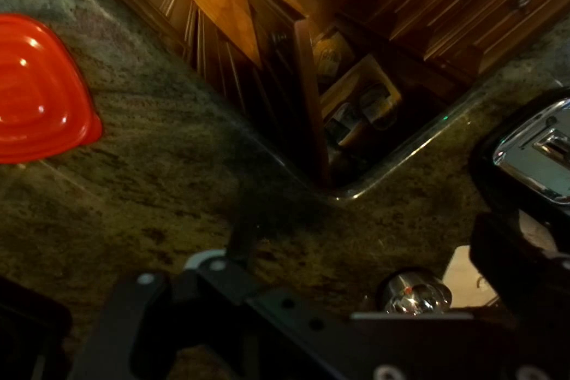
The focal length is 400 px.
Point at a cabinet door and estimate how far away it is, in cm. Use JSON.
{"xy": [310, 95], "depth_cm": 55.7}
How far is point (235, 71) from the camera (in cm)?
87.7
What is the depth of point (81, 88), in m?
0.44
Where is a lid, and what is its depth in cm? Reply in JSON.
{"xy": [11, 88], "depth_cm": 43.8}
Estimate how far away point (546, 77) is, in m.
0.55
